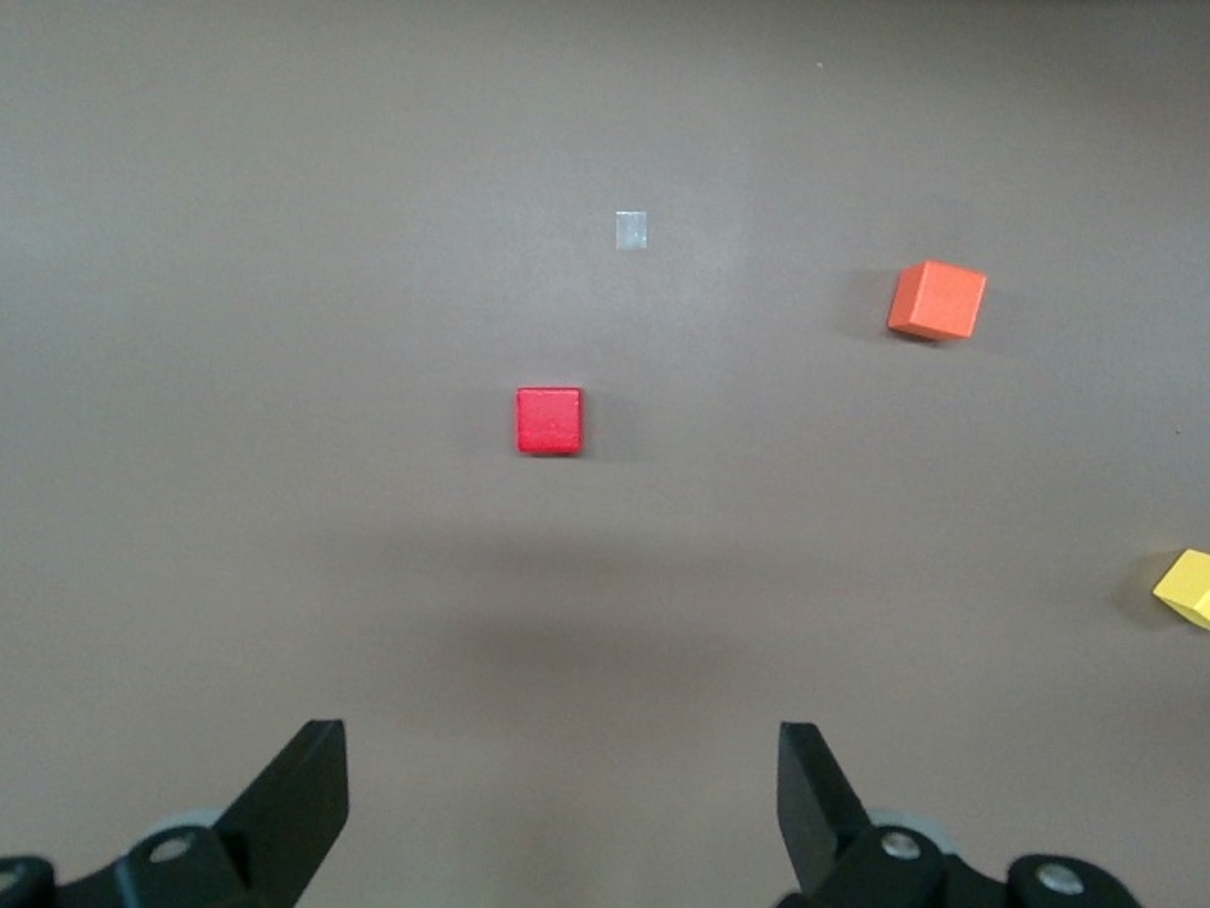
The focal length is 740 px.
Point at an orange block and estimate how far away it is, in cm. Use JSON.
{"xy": [938, 294], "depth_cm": 55.6}
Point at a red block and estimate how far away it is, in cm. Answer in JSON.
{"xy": [549, 411], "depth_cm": 56.2}
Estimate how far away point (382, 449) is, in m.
0.61
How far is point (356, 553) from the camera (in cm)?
62.4
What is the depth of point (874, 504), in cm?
62.2
